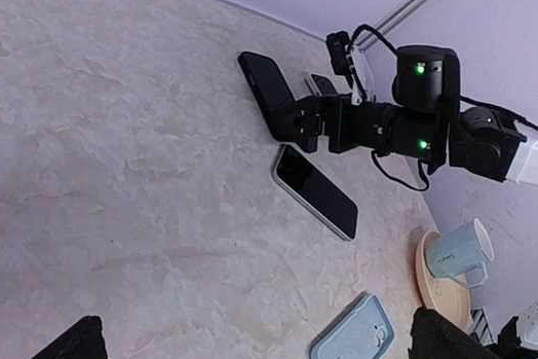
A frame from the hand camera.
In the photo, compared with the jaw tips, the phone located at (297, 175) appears higher.
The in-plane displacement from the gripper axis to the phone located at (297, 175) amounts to 5.6 centimeters right and 13.4 centimeters down.
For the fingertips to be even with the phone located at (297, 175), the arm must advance 34.0 centimeters.
